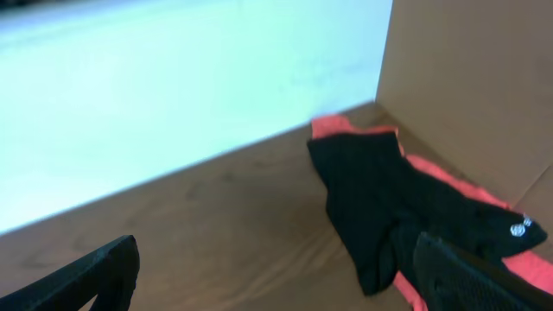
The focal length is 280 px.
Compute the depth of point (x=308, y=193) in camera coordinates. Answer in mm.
roughly 599 mm

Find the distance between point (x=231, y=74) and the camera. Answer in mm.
roughly 567 mm

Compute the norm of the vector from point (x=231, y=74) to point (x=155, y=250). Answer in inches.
roughly 14.9 in

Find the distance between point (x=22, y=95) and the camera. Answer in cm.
roughly 43.8 cm

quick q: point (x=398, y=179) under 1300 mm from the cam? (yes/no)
yes

